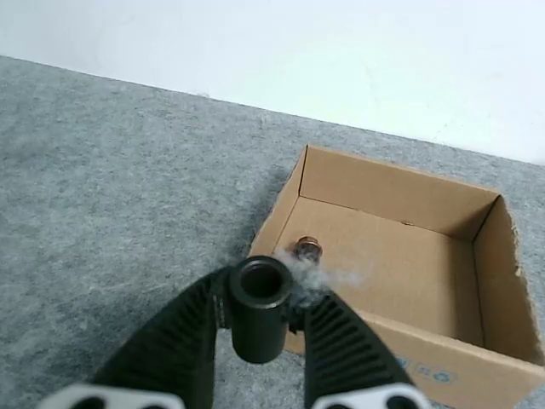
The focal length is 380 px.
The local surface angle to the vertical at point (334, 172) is 1°.
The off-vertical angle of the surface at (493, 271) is 3°.
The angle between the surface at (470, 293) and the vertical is 89°.
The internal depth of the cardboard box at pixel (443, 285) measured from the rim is 5.0 centimeters.
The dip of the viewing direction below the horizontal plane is 38°.
